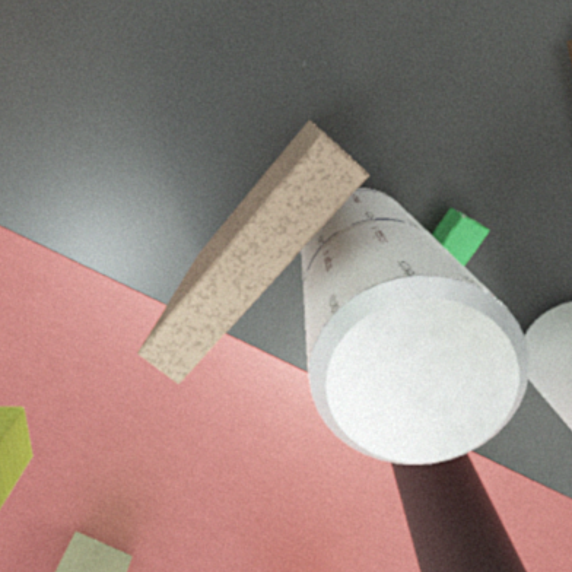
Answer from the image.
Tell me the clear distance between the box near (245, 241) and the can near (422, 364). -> Approx. 12 mm.
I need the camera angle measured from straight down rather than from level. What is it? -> Approx. 20 deg.
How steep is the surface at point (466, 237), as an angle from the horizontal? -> Approx. 0 deg.
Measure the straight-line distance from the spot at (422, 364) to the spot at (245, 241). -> Approx. 56 mm.
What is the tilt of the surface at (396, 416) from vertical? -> Approx. 90 deg.
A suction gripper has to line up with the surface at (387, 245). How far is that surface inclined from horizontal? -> Approx. 90 deg.
